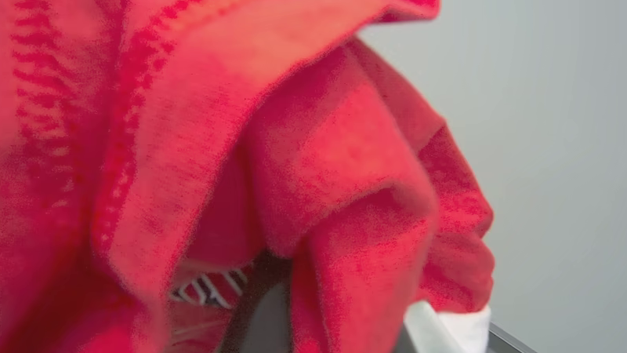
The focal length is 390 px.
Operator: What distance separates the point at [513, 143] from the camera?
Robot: About 54.0 centimetres.
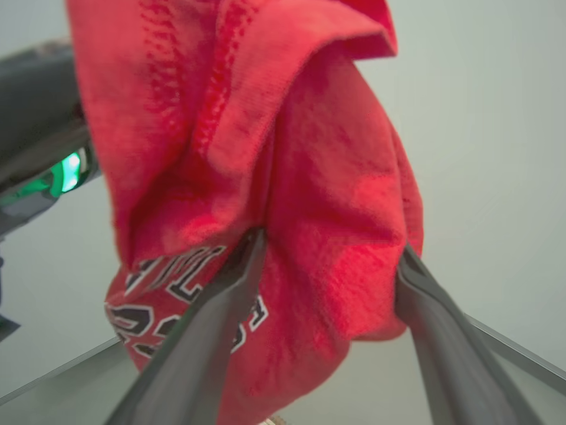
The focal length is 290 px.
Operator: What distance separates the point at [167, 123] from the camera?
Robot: About 7.3 centimetres.
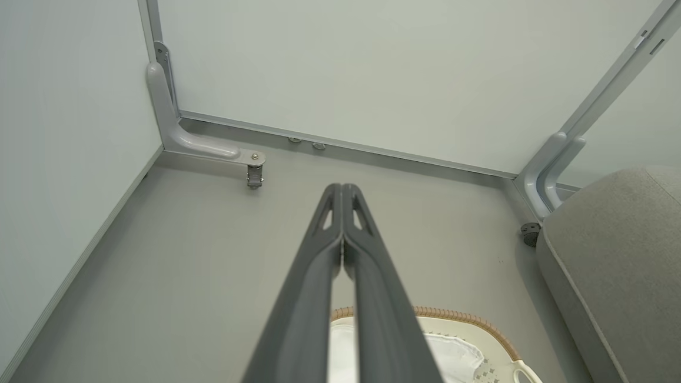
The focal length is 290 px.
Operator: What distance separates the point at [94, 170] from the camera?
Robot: About 39.1 centimetres.
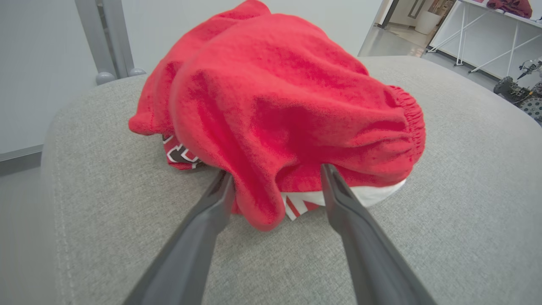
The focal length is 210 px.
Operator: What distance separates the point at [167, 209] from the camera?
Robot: About 15.6 centimetres.
